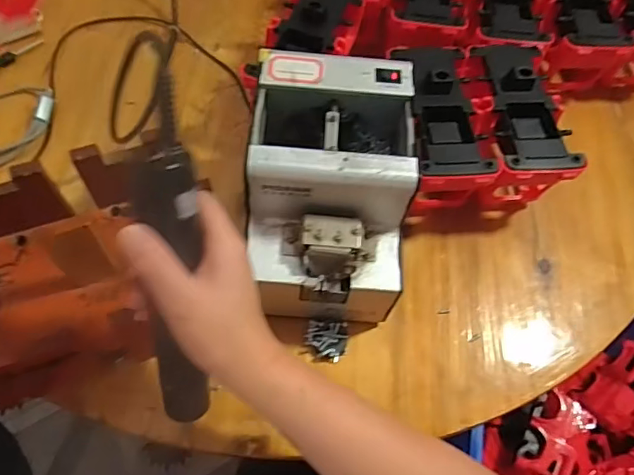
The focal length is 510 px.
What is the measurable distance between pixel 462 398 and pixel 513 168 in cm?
20.2

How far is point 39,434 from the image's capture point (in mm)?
1092

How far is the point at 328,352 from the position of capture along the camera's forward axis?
43.4 cm

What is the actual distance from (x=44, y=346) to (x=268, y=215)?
187mm

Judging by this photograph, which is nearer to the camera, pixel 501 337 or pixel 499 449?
pixel 501 337

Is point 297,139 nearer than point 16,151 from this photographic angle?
Yes

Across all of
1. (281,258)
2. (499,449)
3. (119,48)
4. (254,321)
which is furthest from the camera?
(499,449)

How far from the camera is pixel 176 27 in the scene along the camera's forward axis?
23.69 inches

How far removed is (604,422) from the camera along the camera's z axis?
0.93 meters

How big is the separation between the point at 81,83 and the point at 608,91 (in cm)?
60.8

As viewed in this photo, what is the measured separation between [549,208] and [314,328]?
0.29 meters

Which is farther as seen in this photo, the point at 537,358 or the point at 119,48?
the point at 119,48

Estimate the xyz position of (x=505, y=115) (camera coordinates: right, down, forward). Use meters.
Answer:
(0.174, -0.113, 0.473)

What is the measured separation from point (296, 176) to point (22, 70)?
1.327 ft

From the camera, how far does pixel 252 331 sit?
1.003ft

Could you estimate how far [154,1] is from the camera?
633 millimetres

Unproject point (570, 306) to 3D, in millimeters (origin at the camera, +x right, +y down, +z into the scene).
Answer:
(239, 65, 487)

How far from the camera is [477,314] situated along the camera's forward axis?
0.47 m

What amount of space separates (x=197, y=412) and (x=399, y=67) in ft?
1.00

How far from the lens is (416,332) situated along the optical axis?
0.46 m

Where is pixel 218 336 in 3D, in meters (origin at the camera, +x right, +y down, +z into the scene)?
(-0.055, 0.056, 0.286)

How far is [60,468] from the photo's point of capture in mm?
1074

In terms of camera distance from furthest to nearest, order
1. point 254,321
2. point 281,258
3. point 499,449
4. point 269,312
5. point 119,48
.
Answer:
point 499,449
point 119,48
point 269,312
point 281,258
point 254,321
